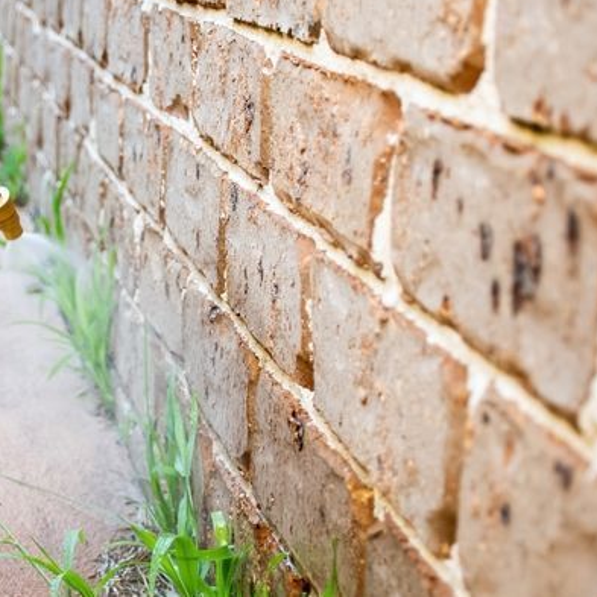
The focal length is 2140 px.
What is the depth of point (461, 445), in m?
0.957
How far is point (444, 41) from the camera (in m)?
0.972
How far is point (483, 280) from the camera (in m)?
0.931
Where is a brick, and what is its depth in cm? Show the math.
Location: (506, 249)
Endpoints: (409, 116), (591, 371)
Size in the image = √((591 − 409)² + (371 − 116)²) = 313 px
True size ≈ 13.3 cm
Depth = focal length × true size ÷ size in the image = 2140 × 13.3 ÷ 313 = 90.9 cm
